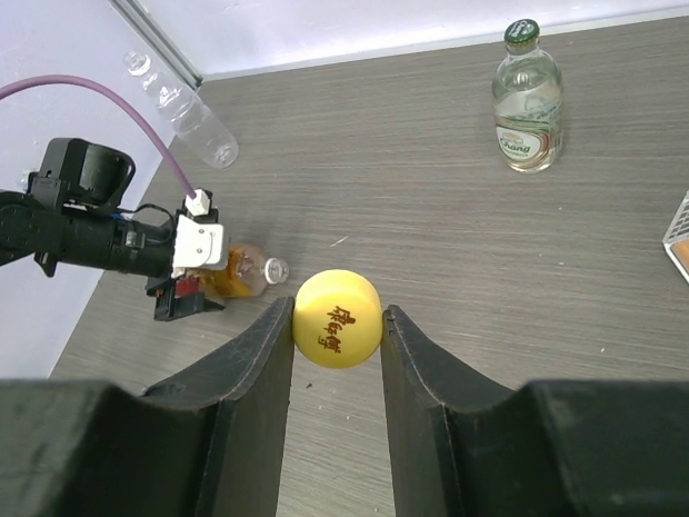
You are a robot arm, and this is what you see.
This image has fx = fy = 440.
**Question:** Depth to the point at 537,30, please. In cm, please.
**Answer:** 35.6 centimeters.

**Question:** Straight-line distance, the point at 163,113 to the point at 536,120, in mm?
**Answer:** 488 millimeters.

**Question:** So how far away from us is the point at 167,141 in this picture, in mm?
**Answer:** 866 millimeters.

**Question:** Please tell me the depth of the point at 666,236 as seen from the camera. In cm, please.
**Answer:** 38.2 centimeters.

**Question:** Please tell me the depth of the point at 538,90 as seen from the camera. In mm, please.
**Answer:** 393 millimeters.

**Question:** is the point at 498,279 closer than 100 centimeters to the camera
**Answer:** Yes.

